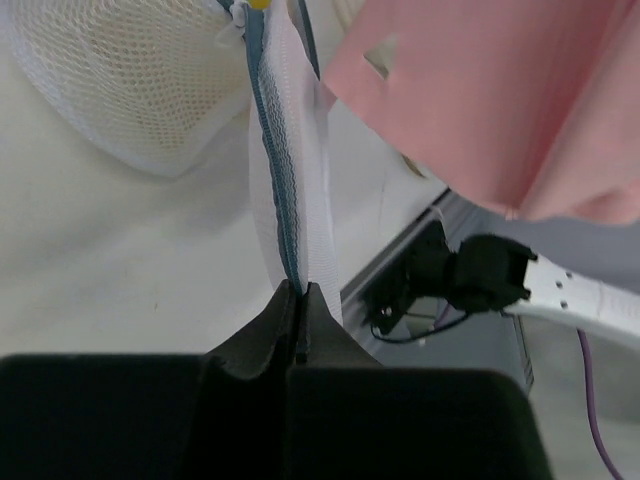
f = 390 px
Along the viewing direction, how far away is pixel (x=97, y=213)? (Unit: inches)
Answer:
10.8 inches
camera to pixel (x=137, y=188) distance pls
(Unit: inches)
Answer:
11.6 inches
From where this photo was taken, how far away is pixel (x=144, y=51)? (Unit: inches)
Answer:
9.6 inches
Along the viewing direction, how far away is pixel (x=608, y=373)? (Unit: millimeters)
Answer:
856 millimeters
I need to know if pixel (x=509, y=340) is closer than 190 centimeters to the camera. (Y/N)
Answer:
Y
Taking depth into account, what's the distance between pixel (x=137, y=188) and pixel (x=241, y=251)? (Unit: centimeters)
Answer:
10.5 centimeters
